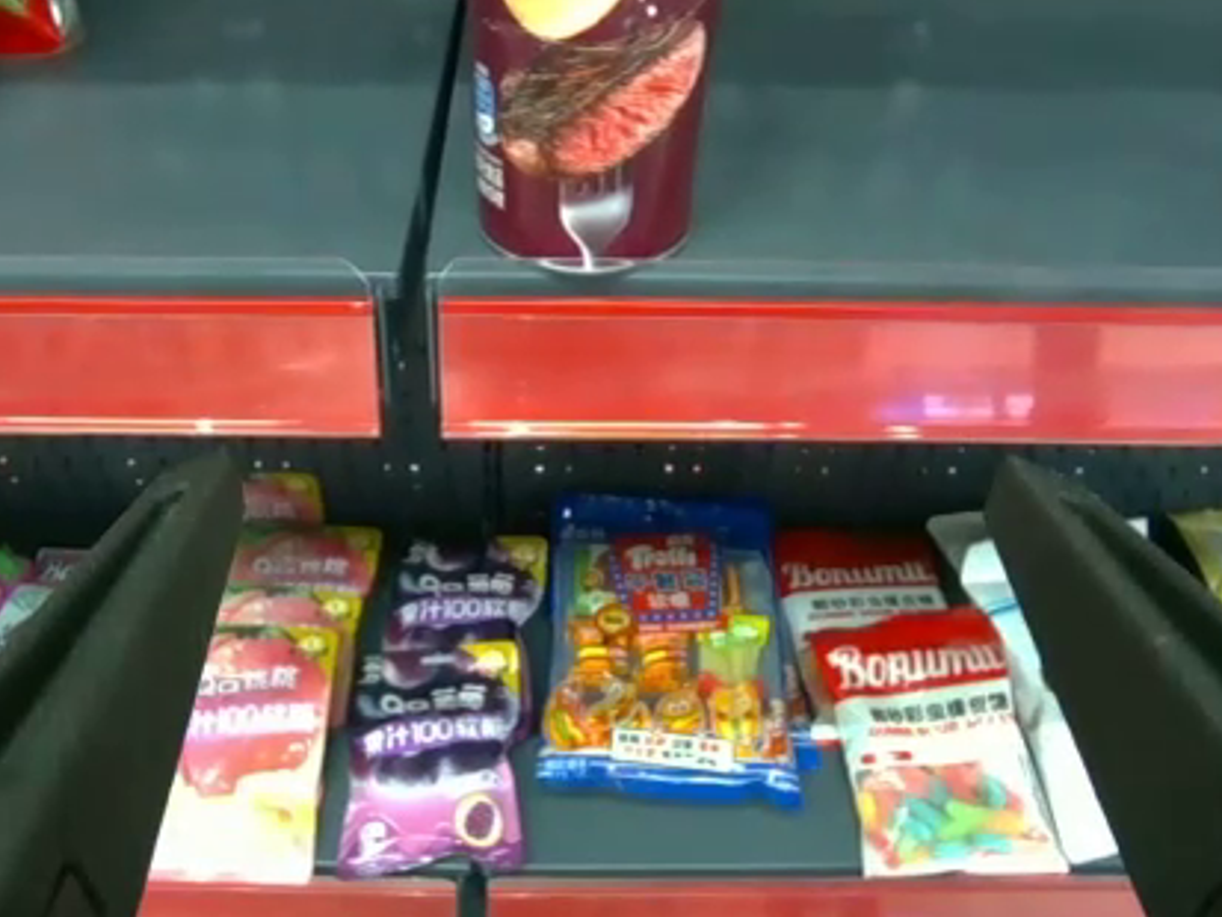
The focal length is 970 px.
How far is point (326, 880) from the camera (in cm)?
56.2
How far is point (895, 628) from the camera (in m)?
0.65
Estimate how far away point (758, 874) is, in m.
0.57
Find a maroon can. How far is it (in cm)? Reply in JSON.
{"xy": [587, 45], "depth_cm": 23.0}
